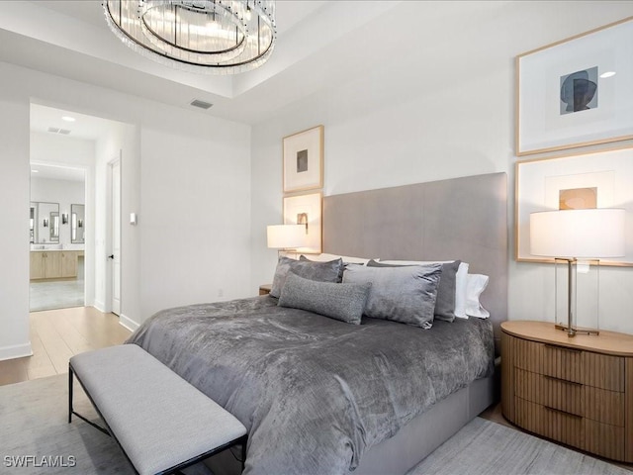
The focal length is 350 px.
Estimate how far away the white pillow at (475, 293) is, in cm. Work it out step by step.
Edges: (478, 274), (478, 318)
Real size ≈ 31.4 cm
Size in pixels = 318 − 274 = 44 px
Distance from the camera = focal length × real size / size in pixels = 350 × 31.4 / 44 = 249.8 cm
